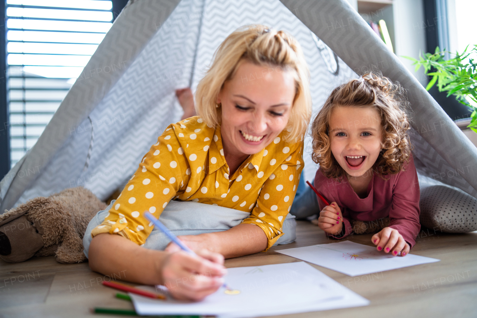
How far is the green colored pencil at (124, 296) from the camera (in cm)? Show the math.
Edge pixels: (115, 294), (131, 298)
Physical span parallel to the image plane ≈ 2.7 cm
Span in the image = sqrt((131 - 115)^2 + (298 - 294)^2) = 16 px
Focal length ≈ 340 px
Distance from the camera = focal length * physical span / span in the image = 340 * 2.7 / 16 = 57.4 cm
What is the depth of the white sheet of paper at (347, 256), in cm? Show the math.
Edge pixels: (276, 251), (438, 260)
Physical span parallel to the image plane ≈ 37.6 cm
Span in the image = sqrt((438 - 276)^2 + (260 - 251)^2) = 162 px
Distance from the camera = focal length * physical span / span in the image = 340 * 37.6 / 162 = 78.9 cm
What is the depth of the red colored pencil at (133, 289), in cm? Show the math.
Edge pixels: (101, 282), (165, 298)
Physical span parallel to the image plane ≈ 11.2 cm
Span in the image = sqrt((165 - 101)^2 + (298 - 282)^2) = 66 px
Distance from the camera = focal length * physical span / span in the image = 340 * 11.2 / 66 = 57.7 cm
